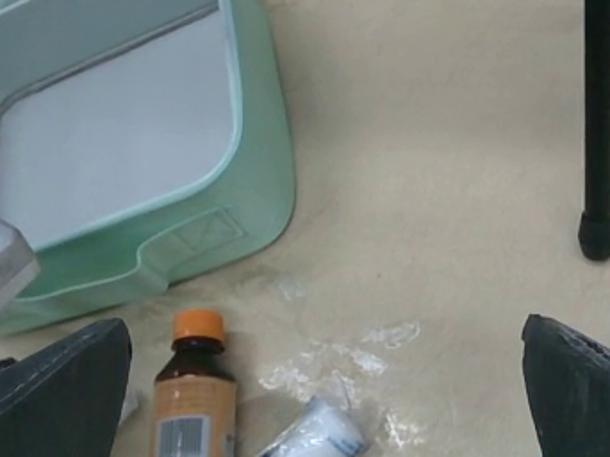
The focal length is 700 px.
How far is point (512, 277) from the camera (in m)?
0.371
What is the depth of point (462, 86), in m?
0.432
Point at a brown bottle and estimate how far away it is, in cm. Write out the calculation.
Pixel: (193, 427)
Endpoints: (153, 401), (235, 407)
Apparent size = sqrt((235 - 153)^2 + (407 - 401)^2) = 82 px
Actual size: about 4.3 cm
Depth = focal length * actual size / apparent size = 700 * 4.3 / 82 = 36.7 cm
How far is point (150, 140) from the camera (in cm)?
50.0
